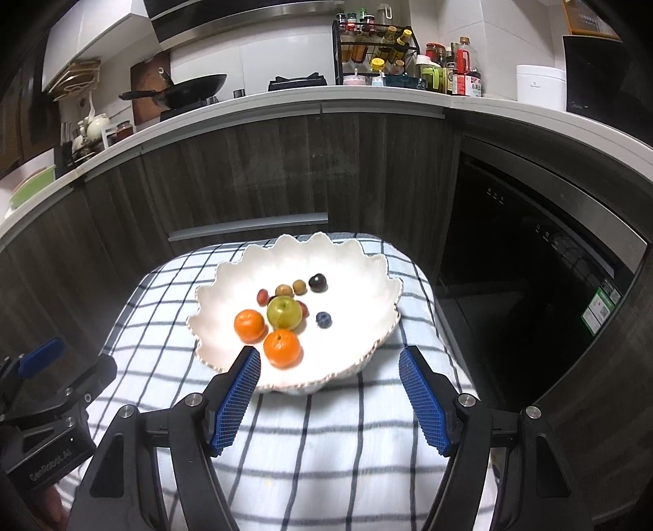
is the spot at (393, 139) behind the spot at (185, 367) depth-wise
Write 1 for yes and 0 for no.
1
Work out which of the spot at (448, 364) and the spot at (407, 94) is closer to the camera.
Going with the spot at (448, 364).
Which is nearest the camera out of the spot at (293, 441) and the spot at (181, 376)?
The spot at (293, 441) is the nearer one.
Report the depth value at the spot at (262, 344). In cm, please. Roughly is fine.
33 centimeters or so.
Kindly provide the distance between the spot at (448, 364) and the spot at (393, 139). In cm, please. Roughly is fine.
61 centimeters or so.
